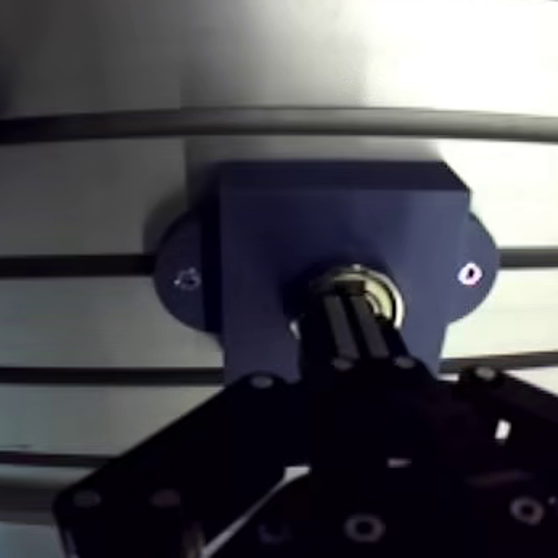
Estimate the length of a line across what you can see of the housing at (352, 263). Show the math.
True size ≈ 11.8 cm
Endpoints: (153, 277), (498, 253)
Apparent size = √((498 − 153)² + (277 − 253)²) = 346 px
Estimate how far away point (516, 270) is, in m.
0.215
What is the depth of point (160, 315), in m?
0.221
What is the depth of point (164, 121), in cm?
19.2
